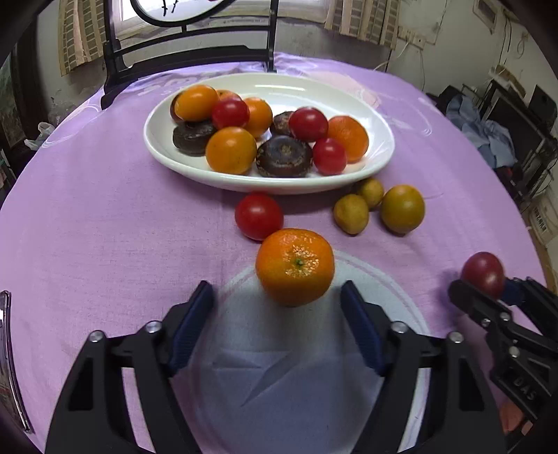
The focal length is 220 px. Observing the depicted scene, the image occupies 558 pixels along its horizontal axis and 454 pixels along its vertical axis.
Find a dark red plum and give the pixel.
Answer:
(484, 274)

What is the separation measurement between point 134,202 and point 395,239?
0.701 feet

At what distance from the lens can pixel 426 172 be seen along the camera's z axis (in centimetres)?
20.6

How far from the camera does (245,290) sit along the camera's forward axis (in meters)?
0.122

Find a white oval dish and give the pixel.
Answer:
(195, 168)

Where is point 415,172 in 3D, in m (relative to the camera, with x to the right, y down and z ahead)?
(0.162, -0.066, 0.204)

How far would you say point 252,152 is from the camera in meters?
0.143

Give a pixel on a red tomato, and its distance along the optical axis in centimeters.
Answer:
[258, 217], 12.4 centimeters

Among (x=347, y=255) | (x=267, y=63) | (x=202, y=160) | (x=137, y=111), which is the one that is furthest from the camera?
(x=267, y=63)

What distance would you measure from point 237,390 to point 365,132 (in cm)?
21.4

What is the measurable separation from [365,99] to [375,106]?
0.024m

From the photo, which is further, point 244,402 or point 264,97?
point 264,97

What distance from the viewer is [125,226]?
0.136 meters

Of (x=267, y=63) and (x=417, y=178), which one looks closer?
(x=417, y=178)

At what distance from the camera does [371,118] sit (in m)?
0.211

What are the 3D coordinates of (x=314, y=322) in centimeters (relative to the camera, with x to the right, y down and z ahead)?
(2.2, 5.4, 11.4)

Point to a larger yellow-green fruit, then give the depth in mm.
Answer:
[401, 209], 132 mm

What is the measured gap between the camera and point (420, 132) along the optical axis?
0.259m

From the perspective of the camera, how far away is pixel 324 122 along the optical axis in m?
0.149

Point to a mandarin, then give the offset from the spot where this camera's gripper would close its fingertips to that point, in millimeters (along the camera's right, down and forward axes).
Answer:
[295, 267], offset (10, -16, -28)

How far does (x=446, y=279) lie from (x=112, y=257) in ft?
0.857

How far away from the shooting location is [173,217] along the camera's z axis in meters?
0.144
